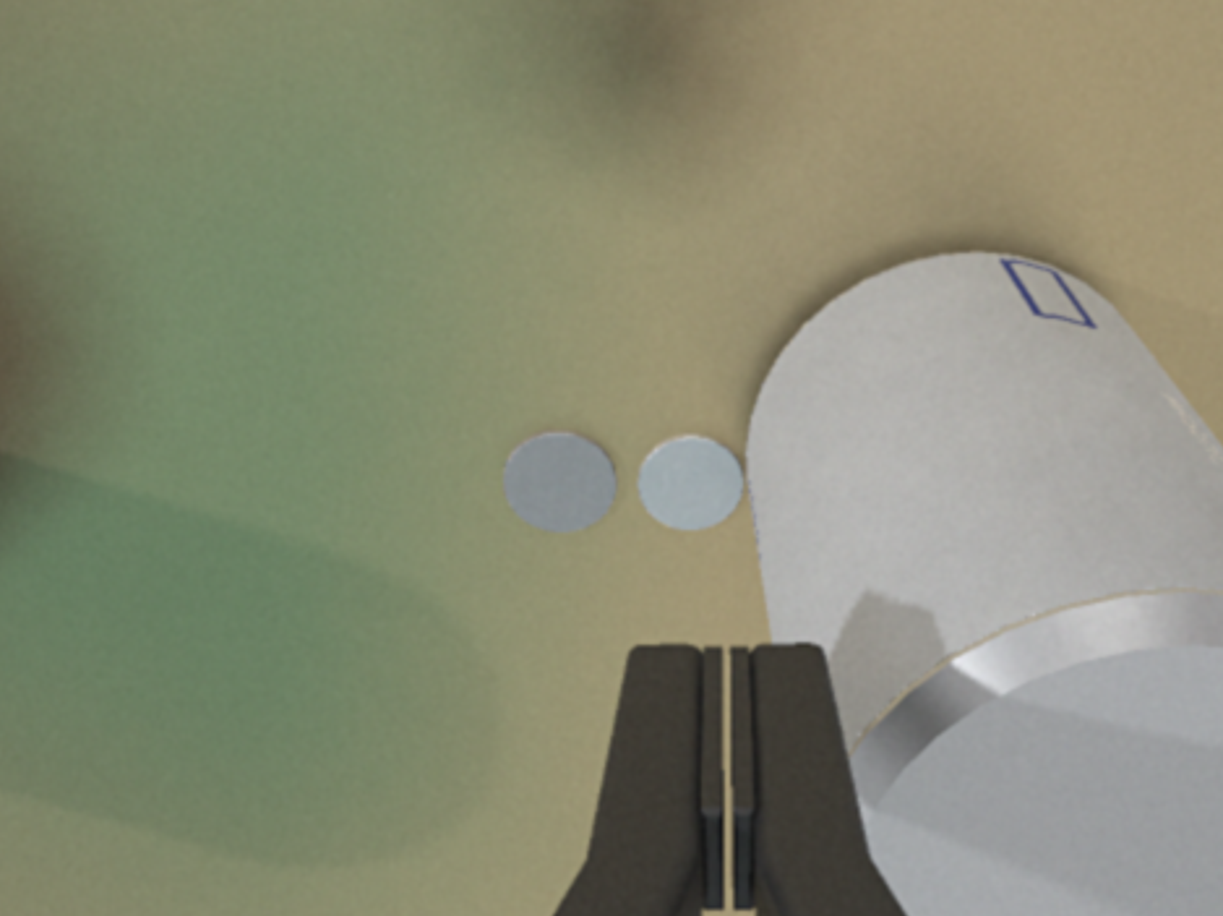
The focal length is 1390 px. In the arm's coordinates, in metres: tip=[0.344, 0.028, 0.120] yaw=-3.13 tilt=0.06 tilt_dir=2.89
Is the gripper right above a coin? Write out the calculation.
Coin: pixel (689, 481)
Going straight down, the gripper lands at: (686, 299)
Gap right in the image ≈ 0.000 m
Gap up in the image ≈ -0.035 m
Image right, in the arm's axes = (cos(yaw), sin(yaw)) = (cos(-3.13), sin(-3.13)) = (-1.000, -0.012)
Image up, in the arm's axes = (-sin(yaw), cos(yaw)) = (0.012, -1.000)
Move = gap right * image right + gap up * image up = 0.000 * (-1.000, -0.012) + (-0.035) * (0.012, -1.000) = (0.000, 0.035) m
Target = tip + move = (0.344, 0.028) + (0.000, 0.035) = (0.344, 0.063) m
Length of the move = sqrt(0.000^2 + 0.035^2) = 0.035 m
Lined up (within 0.02 m)? 0.035 >= 0.02, so no
